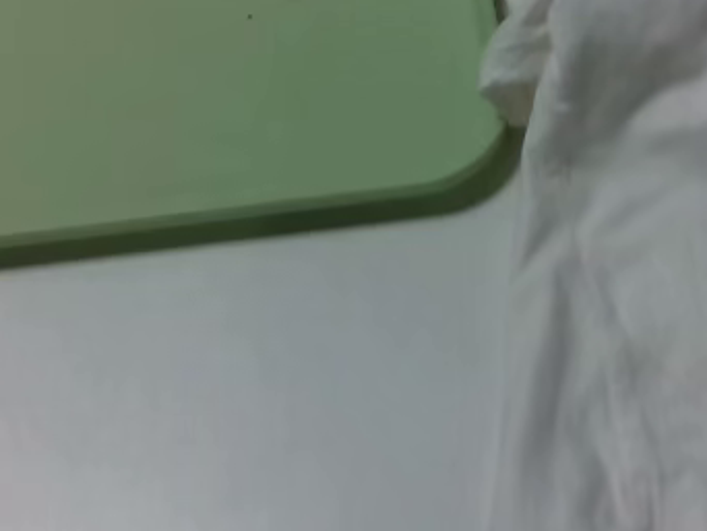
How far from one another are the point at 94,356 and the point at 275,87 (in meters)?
0.11

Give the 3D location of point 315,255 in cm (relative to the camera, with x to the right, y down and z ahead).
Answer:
(-1.1, -0.3, 37.4)

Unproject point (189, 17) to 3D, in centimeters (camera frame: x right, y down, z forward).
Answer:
(-5.6, -8.4, 42.8)

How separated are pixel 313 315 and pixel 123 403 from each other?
0.188ft

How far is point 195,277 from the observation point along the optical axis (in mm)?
375

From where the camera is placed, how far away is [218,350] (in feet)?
1.18

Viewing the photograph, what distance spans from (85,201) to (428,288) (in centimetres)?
11.1

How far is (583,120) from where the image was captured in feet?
1.27

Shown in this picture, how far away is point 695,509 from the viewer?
316 mm

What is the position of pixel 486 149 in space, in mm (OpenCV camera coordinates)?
(41, -36, 384)

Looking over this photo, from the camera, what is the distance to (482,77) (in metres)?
0.40

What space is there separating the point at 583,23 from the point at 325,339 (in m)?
0.13

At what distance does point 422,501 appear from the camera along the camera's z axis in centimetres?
32.7

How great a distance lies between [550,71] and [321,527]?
6.21 inches

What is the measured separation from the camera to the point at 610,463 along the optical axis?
1.070 ft

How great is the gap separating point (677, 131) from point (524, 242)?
2.41 inches

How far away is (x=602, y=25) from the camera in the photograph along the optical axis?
0.38 m

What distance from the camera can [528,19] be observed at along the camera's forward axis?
393mm
